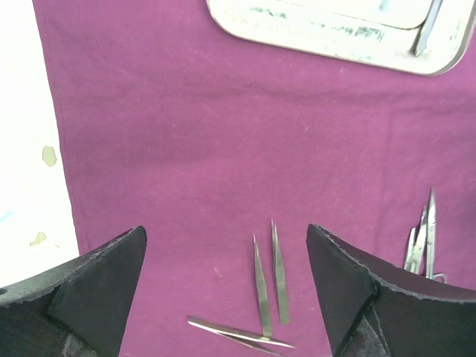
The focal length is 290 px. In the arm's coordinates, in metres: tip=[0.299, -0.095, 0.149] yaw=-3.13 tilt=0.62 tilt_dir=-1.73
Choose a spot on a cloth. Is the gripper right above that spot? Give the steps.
Cloth: pixel (201, 133)
Where the gripper would land: (215, 175)
Gap right in the image: about -0.012 m
Gap up in the image: about 0.039 m
Image right, in the arm's axes = (cos(yaw), sin(yaw)) = (cos(-3.13), sin(-3.13)) = (-1.000, -0.012)
Image up, in the arm's axes = (-sin(yaw), cos(yaw)) = (0.012, -1.000)
Move = gap right * image right + gap up * image up = -0.012 * (-1.000, -0.012) + 0.039 * (0.012, -1.000) = (0.012, -0.039) m
Goal = tip + move = (0.299, -0.095) + (0.012, -0.039) = (0.311, -0.134) m
Distance to move = sqrt(0.012^2 + (-0.039)^2) = 0.041 m
Lined up (within 0.02 m)? 0.041 >= 0.02, so no
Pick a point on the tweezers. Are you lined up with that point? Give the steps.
Tweezers: pixel (248, 338)
Where the gripper would land: (215, 175)
Gap right in the image: about 0.035 m
Gap up in the image: about -0.190 m
Image right, in the arm's axes = (cos(yaw), sin(yaw)) = (cos(-3.13), sin(-3.13)) = (-1.000, -0.012)
Image up, in the arm's axes = (-sin(yaw), cos(yaw)) = (0.012, -1.000)
Move = gap right * image right + gap up * image up = 0.035 * (-1.000, -0.012) + (-0.190) * (0.012, -1.000) = (-0.037, 0.190) m
Goal = tip + move = (0.299, -0.095) + (-0.037, 0.190) = (0.262, 0.095) m
Distance to move = sqrt((-0.037)^2 + 0.190^2) = 0.194 m
Lined up (within 0.02 m)? 0.194 >= 0.02, so no
